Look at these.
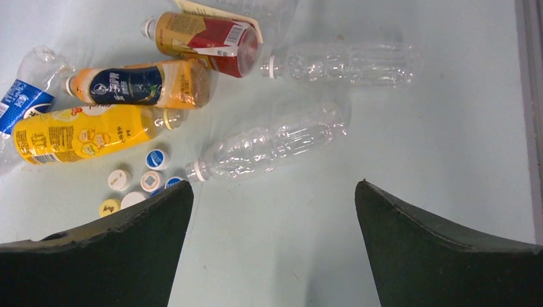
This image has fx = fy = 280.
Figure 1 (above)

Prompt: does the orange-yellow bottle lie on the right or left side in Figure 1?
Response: Left

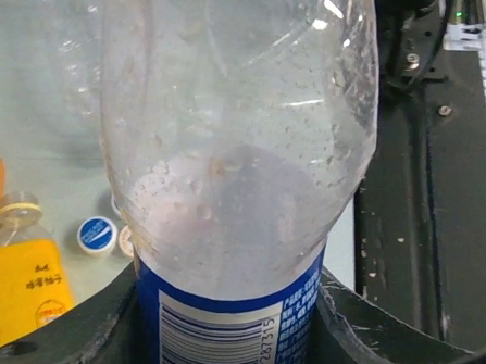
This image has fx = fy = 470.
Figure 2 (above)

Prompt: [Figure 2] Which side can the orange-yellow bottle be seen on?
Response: Left

